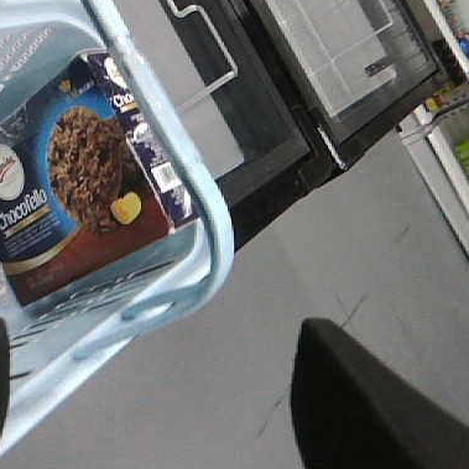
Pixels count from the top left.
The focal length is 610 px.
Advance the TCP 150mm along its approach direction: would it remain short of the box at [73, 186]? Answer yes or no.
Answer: Yes.
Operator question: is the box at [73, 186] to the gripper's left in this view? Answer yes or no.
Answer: Yes.
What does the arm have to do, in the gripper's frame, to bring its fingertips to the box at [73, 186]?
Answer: 52mm left, 63mm down and 277mm forward.
